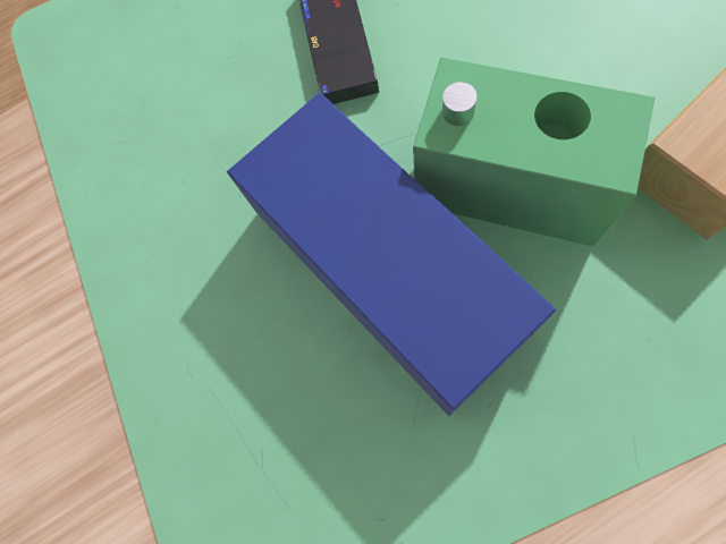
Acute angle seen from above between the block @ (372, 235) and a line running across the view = 47°
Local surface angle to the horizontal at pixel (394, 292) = 0°
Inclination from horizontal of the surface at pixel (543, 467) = 0°
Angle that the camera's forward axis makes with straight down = 18°
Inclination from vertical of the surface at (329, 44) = 90°
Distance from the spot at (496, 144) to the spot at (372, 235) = 6.7 centimeters
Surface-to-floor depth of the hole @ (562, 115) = 2.7 centimeters
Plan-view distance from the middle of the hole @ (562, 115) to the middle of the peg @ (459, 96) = 4.5 centimeters
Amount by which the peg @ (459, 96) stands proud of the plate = 1.2 centimeters
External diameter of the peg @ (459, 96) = 1.4 centimeters
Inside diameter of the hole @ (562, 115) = 2.4 centimeters
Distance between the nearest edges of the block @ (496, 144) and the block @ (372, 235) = 0.7 centimeters
